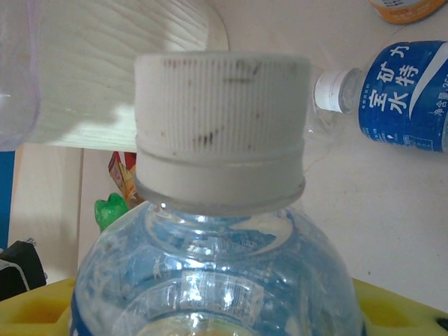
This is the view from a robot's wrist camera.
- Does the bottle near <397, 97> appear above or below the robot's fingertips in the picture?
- above
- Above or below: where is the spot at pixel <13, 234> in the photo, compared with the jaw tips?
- above
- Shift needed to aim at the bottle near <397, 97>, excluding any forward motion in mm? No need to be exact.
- 106 millimeters right and 39 millimeters up
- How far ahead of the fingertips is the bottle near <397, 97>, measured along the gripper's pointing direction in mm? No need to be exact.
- around 102 millimeters
